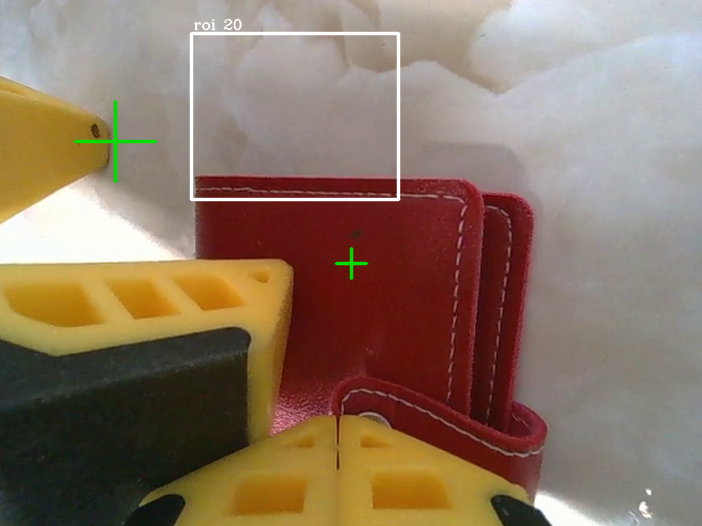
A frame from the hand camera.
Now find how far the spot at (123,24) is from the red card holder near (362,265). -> Just about 4.4 inches.
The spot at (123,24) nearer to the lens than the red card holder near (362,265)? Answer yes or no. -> no
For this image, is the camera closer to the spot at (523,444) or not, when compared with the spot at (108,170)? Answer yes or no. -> yes
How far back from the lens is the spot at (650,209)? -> It's 3.3 inches away.
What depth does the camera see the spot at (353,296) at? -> The camera is 3.9 inches from the spot at (353,296).
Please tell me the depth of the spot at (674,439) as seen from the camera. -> The depth is 3.4 inches.
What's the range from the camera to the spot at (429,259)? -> I'd say 3.5 inches.
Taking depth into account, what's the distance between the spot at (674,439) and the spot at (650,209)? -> Straight line: 1.6 inches.
